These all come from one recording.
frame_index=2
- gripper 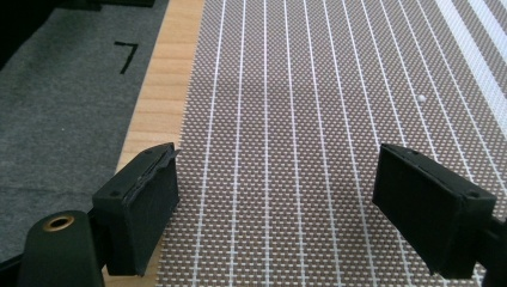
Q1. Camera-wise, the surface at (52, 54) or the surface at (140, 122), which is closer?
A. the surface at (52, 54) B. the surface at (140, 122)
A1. B

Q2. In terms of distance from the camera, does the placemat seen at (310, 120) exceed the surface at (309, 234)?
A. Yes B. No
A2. A

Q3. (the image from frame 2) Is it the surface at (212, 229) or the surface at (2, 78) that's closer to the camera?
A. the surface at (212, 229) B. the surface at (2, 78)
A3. A

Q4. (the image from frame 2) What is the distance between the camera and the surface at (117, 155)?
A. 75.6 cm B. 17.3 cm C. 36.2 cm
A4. A

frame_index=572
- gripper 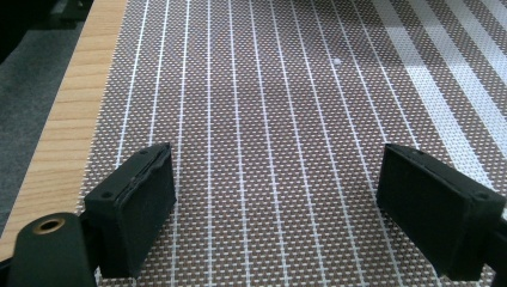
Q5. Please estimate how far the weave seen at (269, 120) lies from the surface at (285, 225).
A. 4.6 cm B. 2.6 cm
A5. A

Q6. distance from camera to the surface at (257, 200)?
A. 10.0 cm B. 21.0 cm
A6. A

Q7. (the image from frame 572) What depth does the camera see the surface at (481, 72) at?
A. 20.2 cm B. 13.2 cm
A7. B

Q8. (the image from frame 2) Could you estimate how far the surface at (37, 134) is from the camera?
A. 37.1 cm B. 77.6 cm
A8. B

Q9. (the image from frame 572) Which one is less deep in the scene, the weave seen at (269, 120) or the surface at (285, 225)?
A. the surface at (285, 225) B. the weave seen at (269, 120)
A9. A

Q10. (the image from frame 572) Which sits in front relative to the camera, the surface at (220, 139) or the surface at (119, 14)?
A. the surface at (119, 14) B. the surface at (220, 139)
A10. B

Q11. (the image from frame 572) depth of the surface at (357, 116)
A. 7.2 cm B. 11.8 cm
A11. B

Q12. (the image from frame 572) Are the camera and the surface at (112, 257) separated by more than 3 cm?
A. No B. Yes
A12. B

